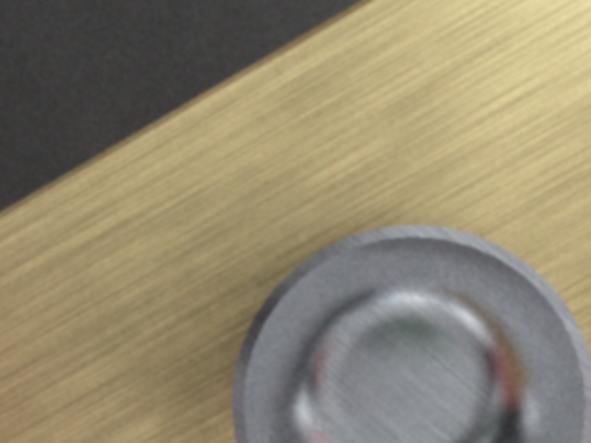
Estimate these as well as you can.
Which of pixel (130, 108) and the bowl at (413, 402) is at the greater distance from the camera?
pixel (130, 108)
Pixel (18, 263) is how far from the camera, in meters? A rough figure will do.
0.25
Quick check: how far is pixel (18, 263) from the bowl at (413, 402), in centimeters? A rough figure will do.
12
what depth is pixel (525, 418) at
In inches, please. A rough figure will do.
9
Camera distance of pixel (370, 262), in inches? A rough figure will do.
9
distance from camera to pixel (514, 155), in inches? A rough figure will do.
10
